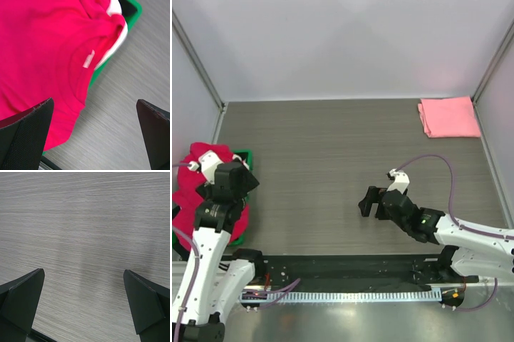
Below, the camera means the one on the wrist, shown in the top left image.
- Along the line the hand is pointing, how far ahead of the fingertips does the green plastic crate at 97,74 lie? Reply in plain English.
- 10.9 cm in the pointing direction.
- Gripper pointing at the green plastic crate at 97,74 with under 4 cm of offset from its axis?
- no
